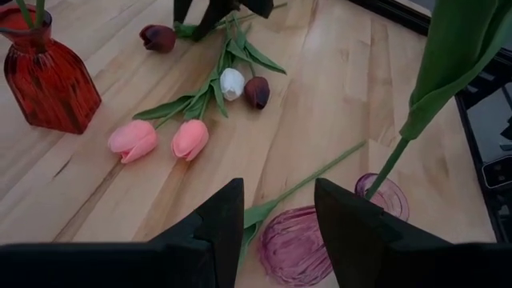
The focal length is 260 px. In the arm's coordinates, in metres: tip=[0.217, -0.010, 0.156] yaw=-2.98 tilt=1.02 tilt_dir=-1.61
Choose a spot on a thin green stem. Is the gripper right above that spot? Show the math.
Thin green stem: at (347, 153)
Spot straight below the gripper: (213, 269)
Error right in the picture ≈ 0.170 m
Error up in the picture ≈ 0.159 m
Picture right, in the arm's axes = (cos(yaw), sin(yaw)) = (cos(-2.98), sin(-2.98)) = (-0.987, -0.161)
Picture up, in the arm's axes = (-sin(yaw), cos(yaw)) = (0.161, -0.987)
Move = error right × picture right + error up × picture up = 0.170 × (-0.987, -0.161) + 0.159 × (0.161, -0.987) = (-0.142, -0.184) m
Goal = tip + move = (0.217, -0.010) + (-0.142, -0.184) = (0.075, -0.194) m
Distance to move = √((-0.142)² + (-0.184)²) = 0.232 m
Lined up (within 0.02 m)? 0.232 ≥ 0.02, so no
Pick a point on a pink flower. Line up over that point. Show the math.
Pink flower: at (190, 136)
Spot straight below the gripper: (213, 269)
Error right in the picture ≈ -0.043 m
Error up in the picture ≈ 0.124 m
Picture right, in the arm's axes = (cos(yaw), sin(yaw)) = (cos(-2.98), sin(-2.98)) = (-0.987, -0.161)
Picture up, in the arm's axes = (-sin(yaw), cos(yaw)) = (0.161, -0.987)
Move = error right × picture right + error up × picture up = -0.043 × (-0.987, -0.161) + 0.124 × (0.161, -0.987) = (0.062, -0.115) m
Goal = tip + move = (0.217, -0.010) + (0.062, -0.115) = (0.279, -0.125) m
Distance to move = √(0.062² + (-0.115)²) = 0.131 m
Already lined up (within 0.02 m)? 0.131 ≥ 0.02, so no
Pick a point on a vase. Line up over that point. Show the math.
Vase: at (49, 79)
Spot straight below the gripper: (213, 269)
Error right in the picture ≈ -0.167 m
Error up in the picture ≈ 0.126 m
Picture right, in the arm's axes = (cos(yaw), sin(yaw)) = (cos(-2.98), sin(-2.98)) = (-0.987, -0.161)
Picture up, in the arm's axes = (-sin(yaw), cos(yaw)) = (0.161, -0.987)
Move = error right × picture right + error up × picture up = -0.167 × (-0.987, -0.161) + 0.126 × (0.161, -0.987) = (0.185, -0.097) m
Goal = tip + move = (0.217, -0.010) + (0.185, -0.097) = (0.402, -0.107) m
Distance to move = √(0.185² + (-0.097)²) = 0.209 m
Already lined up (within 0.02 m)? 0.209 ≥ 0.02, so no
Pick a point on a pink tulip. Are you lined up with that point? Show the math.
Pink tulip: at (134, 139)
Spot straight below the gripper: (213, 269)
Error right in the picture ≈ -0.097 m
Error up in the picture ≈ 0.112 m
Picture right, in the arm's axes = (cos(yaw), sin(yaw)) = (cos(-2.98), sin(-2.98)) = (-0.987, -0.161)
Picture up, in the arm's axes = (-sin(yaw), cos(yaw)) = (0.161, -0.987)
Move = error right × picture right + error up × picture up = -0.097 × (-0.987, -0.161) + 0.112 × (0.161, -0.987) = (0.114, -0.095) m
Goal = tip + move = (0.217, -0.010) + (0.114, -0.095) = (0.331, -0.105) m
Distance to move = √(0.114² + (-0.095)²) = 0.148 m
Lined up (within 0.02 m)? 0.148 ≥ 0.02, so no
